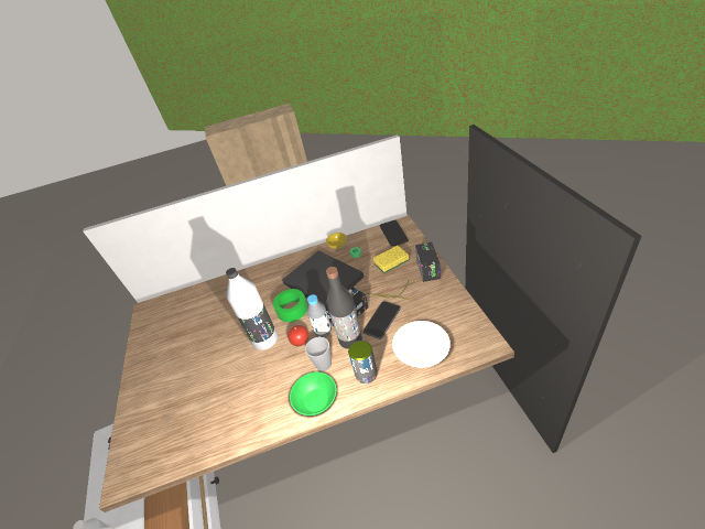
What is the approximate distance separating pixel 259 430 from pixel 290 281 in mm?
552

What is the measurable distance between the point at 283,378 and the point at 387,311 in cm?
39.1

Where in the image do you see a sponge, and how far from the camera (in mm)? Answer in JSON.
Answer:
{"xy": [391, 259], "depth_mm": 1481}

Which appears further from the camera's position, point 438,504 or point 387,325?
point 438,504

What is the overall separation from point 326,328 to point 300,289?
0.227 metres

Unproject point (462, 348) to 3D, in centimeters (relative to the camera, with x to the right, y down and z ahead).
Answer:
(32.2, 24.8, 118.3)

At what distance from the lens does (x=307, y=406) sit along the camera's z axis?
1.124 metres

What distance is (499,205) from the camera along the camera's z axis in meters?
1.525

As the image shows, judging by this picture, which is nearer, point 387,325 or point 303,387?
point 303,387

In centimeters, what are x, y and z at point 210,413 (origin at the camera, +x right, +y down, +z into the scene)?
(-40.9, 43.1, 116.2)

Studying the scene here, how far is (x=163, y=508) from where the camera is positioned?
1.451 meters

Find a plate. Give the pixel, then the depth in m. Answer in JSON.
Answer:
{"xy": [421, 344], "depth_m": 1.213}

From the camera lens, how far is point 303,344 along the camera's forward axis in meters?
1.269

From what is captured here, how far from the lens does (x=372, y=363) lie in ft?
3.632

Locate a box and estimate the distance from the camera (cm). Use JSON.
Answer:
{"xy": [316, 278], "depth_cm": 147.8}

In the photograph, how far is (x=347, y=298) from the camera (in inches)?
44.49

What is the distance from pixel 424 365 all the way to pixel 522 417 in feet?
3.482

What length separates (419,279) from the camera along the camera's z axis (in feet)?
4.668

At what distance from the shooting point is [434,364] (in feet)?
3.736

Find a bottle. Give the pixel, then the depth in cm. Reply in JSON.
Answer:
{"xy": [318, 316], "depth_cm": 123.7}
